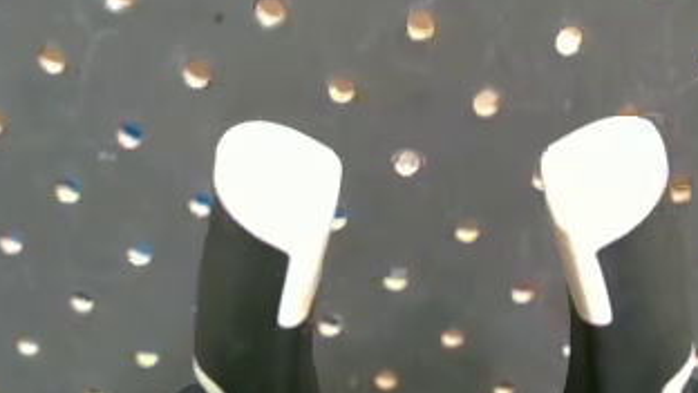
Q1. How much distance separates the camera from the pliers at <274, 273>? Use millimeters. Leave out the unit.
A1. 80

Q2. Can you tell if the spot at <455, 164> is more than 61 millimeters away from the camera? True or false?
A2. true

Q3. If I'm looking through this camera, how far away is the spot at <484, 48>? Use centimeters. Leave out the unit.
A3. 14.0

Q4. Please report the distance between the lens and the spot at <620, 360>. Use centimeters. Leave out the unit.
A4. 7.9

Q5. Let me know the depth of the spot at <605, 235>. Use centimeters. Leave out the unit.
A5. 7.4

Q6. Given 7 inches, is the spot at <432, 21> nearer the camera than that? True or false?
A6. true

